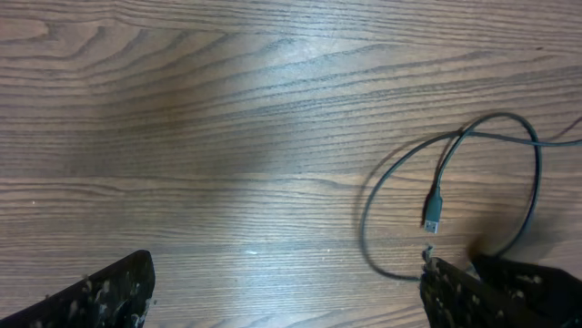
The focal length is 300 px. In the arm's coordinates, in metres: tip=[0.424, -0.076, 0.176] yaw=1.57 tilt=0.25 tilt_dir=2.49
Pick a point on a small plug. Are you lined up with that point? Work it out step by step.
Small plug: at (433, 205)
Going straight down, the gripper lands at: (260, 150)
Error right in the image ≈ 0.179 m
Error up in the image ≈ -0.062 m
Image right, in the arm's axes = (cos(yaw), sin(yaw)) = (cos(1.57), sin(1.57)) = (0.001, 1.000)
Image up, in the arm's axes = (-sin(yaw), cos(yaw)) = (-1.000, 0.001)
Move = error right × image right + error up × image up = 0.179 × (0.001, 1.000) + (-0.062) × (-1.000, 0.001) = (0.062, 0.179) m
Target = tip + move = (0.424, -0.076) + (0.062, 0.179) = (0.486, 0.103) m
Distance to move = √(0.062² + 0.179²) = 0.189 m
Lined up (within 0.02 m)? 0.189 ≥ 0.02, so no
